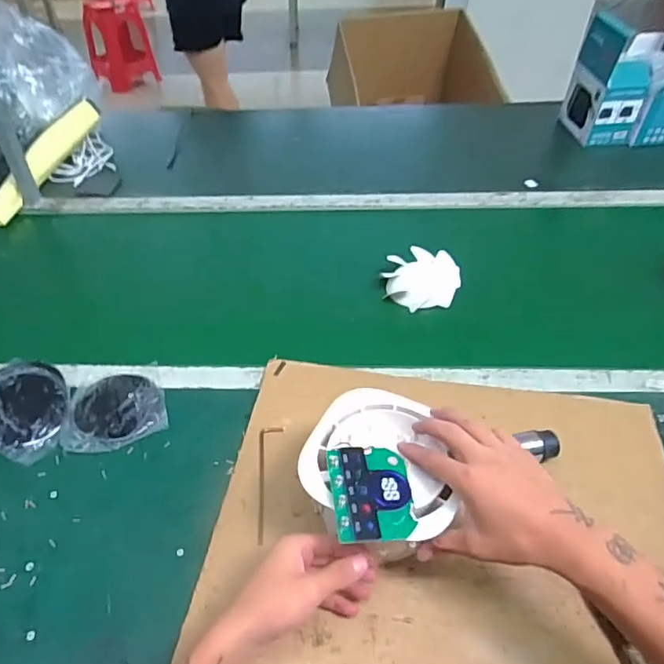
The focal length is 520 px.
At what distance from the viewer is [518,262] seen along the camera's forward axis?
1.268m

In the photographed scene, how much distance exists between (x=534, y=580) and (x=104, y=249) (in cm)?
97.6

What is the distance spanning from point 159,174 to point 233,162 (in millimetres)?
220

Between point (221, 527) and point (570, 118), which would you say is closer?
point (221, 527)

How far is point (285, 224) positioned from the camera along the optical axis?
39.40 inches

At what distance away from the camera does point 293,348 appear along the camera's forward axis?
1.059 metres

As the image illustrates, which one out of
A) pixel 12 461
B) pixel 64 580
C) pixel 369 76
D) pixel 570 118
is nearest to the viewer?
pixel 64 580

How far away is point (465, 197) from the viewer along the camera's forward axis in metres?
1.002

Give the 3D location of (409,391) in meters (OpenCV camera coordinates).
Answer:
(0.091, 0.076, 0.648)

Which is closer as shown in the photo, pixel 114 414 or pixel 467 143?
pixel 114 414

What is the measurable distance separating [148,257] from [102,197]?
0.457 ft

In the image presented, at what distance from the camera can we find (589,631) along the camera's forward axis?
1.479 ft

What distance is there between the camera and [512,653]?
1.433 ft

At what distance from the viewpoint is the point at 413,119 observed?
1.327 metres

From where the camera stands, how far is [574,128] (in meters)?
1.154

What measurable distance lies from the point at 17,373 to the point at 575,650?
66.8 centimetres

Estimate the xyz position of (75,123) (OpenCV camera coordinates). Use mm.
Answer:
(-544, -433, 1101)

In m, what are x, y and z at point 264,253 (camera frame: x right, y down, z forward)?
(-0.134, -0.145, 1.003)

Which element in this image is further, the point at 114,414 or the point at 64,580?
the point at 114,414

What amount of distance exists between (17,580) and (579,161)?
4.139 ft

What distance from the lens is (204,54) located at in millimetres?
2383

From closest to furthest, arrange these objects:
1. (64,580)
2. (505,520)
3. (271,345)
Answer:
(505,520) < (64,580) < (271,345)
